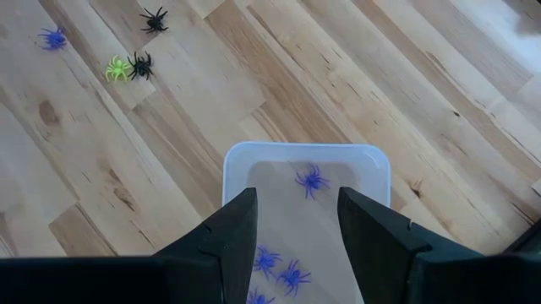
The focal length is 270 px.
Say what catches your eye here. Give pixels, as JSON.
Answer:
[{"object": "clear tray", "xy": [305, 151]}]

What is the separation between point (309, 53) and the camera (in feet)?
0.95

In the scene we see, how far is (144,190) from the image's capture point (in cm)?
28.2

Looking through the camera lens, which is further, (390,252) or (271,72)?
(271,72)

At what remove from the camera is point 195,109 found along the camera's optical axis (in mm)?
290

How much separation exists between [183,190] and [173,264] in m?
0.26

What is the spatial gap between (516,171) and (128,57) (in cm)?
41.9

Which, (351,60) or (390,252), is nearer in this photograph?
(390,252)

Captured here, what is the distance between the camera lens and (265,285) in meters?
0.26

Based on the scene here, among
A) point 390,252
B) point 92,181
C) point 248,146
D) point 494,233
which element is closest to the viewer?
point 390,252

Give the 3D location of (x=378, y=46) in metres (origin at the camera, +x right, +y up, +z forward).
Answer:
(0.108, 0.111, 0.288)

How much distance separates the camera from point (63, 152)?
0.956 feet

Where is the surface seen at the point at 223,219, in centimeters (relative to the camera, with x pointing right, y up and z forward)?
(-1.5, -1.9, 7.5)

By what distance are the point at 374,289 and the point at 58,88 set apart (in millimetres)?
367

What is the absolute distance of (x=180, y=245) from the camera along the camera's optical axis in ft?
0.20

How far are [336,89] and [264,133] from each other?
88 mm

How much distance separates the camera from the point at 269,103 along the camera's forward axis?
28.7 centimetres

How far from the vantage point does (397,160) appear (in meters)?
0.27
